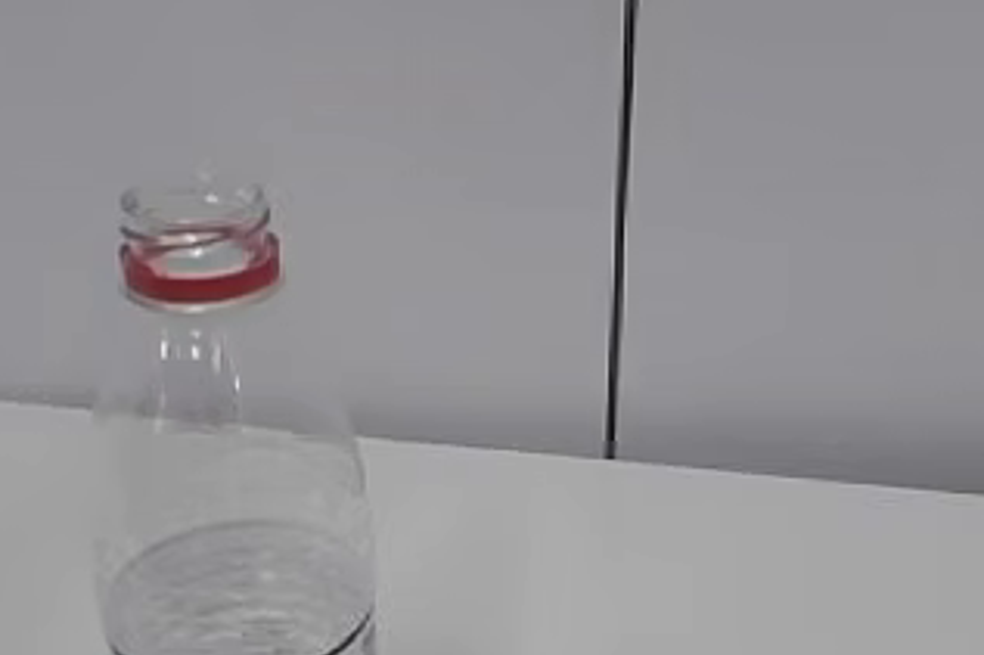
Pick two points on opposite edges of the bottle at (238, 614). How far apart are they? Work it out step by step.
Physical size ~ 5.9 cm
Edge pixels: (103, 622), (372, 607)
Size in the image = sqrt((372 - 103)**2 + (622 - 607)**2) = 269 px
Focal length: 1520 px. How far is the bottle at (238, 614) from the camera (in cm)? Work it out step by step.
Distance from the camera = focal length * physical size / size in the image = 1520 * 5.9 / 269 = 33.3 cm
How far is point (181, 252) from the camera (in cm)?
29.4
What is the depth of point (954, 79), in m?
0.57
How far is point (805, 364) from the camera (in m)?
0.64
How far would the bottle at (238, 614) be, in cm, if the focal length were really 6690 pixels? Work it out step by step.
Distance from the camera = focal length * physical size / size in the image = 6690 * 5.9 / 269 = 146.7 cm
